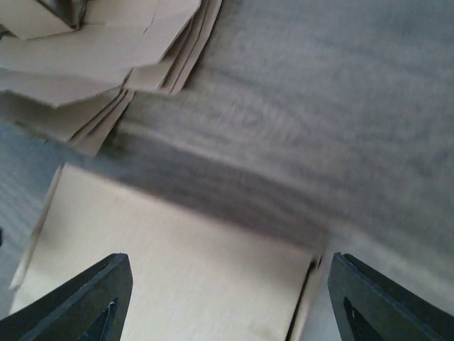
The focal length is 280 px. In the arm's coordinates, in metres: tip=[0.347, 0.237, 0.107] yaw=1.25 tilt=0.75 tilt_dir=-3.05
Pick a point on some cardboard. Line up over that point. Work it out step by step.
Cardboard: at (213, 280)
Going straight down, the gripper lands at: (259, 261)
Error right in the image ≈ -0.023 m
Error up in the image ≈ -0.010 m
Image right, in the arm's axes = (cos(yaw), sin(yaw)) = (cos(1.25), sin(1.25)) = (0.315, 0.949)
Image up, in the arm's axes = (-sin(yaw), cos(yaw)) = (-0.949, 0.315)
Move = error right × image right + error up × image up = -0.023 × (0.315, 0.949) + (-0.010) × (-0.949, 0.315) = (0.002, -0.025) m
Goal = tip + move = (0.347, 0.237) + (0.002, -0.025) = (0.349, 0.212) m
Length of the move = √(0.002² + (-0.025)²) = 0.025 m
Lined up already (within 0.02 m)? 0.025 ≥ 0.02, so no
